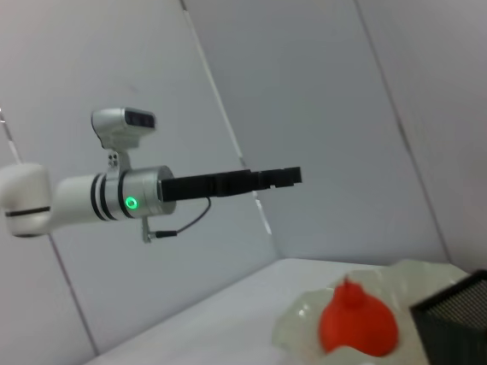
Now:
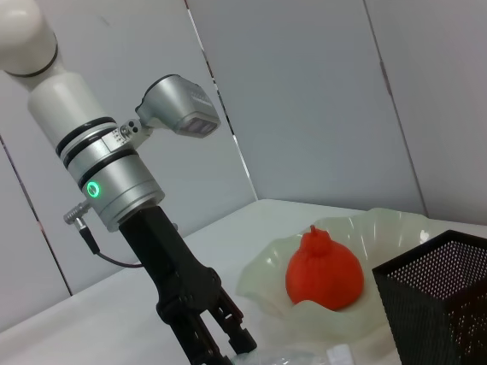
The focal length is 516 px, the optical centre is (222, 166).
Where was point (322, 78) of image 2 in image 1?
[341, 137]
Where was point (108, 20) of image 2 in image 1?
[137, 89]
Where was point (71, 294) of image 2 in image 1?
[97, 354]
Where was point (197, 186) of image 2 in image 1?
[221, 246]
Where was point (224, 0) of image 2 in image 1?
[245, 69]
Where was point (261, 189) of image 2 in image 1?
[282, 249]
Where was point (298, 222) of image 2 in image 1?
[324, 279]
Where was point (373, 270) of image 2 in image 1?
[411, 309]
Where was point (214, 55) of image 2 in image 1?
[235, 119]
